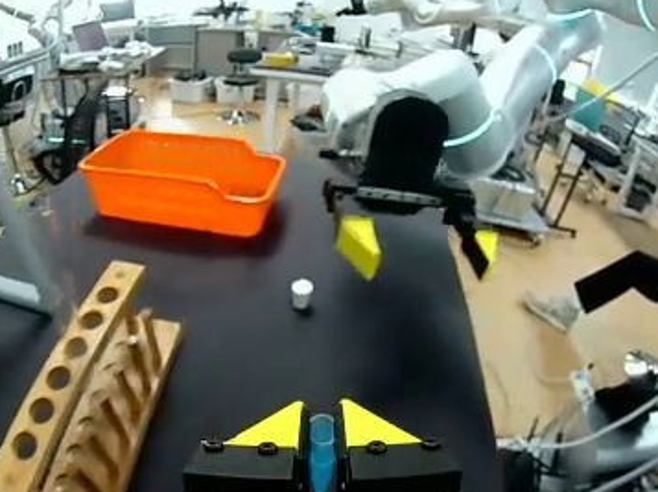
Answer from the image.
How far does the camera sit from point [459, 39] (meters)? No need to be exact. 4.23 m.
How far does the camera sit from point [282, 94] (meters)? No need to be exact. 3.94 m.
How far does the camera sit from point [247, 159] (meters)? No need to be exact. 0.60 m.
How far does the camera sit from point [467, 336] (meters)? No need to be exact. 0.44 m.
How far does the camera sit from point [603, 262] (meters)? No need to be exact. 2.14 m.
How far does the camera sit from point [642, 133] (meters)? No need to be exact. 3.11 m.
